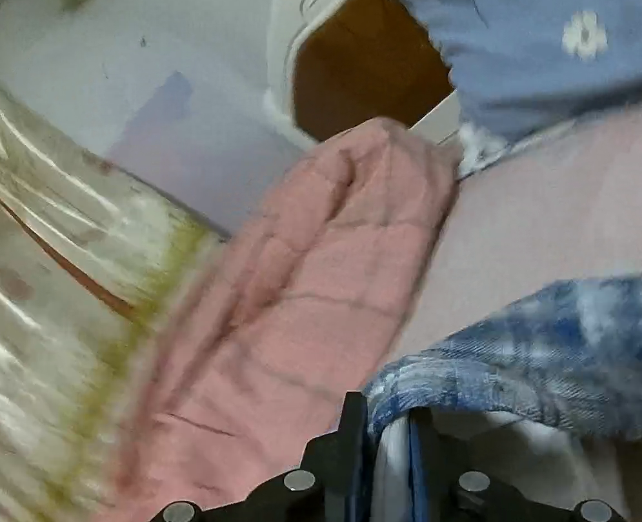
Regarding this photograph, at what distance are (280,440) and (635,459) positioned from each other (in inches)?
14.76

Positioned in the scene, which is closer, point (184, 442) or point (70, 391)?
point (184, 442)

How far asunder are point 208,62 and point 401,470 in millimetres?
1443

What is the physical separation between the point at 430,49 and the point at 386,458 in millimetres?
675

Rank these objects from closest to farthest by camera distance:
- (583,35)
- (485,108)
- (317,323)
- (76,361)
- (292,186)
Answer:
(583,35), (485,108), (317,323), (292,186), (76,361)

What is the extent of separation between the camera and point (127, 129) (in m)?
1.160

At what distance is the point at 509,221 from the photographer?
33.8cm

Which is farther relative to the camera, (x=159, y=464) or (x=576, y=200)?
(x=159, y=464)

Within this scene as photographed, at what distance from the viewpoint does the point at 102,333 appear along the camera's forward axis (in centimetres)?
99.0

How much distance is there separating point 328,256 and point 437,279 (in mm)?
157

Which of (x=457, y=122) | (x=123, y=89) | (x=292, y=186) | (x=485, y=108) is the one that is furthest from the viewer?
(x=123, y=89)

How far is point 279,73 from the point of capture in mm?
1004

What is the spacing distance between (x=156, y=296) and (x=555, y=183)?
0.998 m

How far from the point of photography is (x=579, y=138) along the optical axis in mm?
293

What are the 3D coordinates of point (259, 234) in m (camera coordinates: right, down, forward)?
(-0.099, -0.043, 0.628)

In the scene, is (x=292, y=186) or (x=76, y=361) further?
(x=76, y=361)

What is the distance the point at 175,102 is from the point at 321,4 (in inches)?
27.97

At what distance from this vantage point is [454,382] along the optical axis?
0.106m

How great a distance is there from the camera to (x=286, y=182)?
2.061 feet

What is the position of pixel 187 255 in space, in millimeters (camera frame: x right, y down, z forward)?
(-363, -21, 1040)

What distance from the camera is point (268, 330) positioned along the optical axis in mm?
530

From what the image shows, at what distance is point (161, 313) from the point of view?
1046mm

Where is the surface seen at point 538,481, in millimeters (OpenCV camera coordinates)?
(68, 71, 100)
